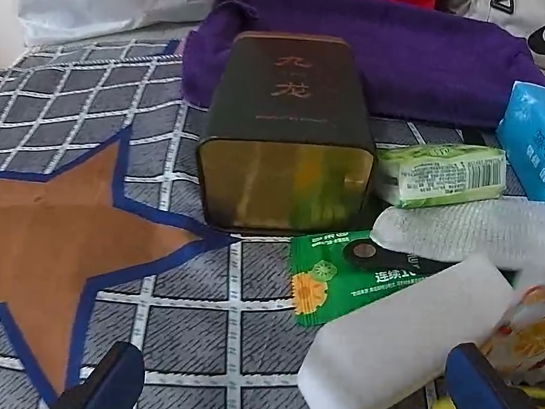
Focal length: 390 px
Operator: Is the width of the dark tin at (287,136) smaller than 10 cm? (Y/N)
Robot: Y
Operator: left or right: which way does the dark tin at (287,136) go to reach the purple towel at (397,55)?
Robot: right
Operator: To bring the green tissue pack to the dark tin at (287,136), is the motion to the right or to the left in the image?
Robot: left
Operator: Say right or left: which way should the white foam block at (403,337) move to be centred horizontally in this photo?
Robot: left
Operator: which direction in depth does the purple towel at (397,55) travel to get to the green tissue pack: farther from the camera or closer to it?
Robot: closer
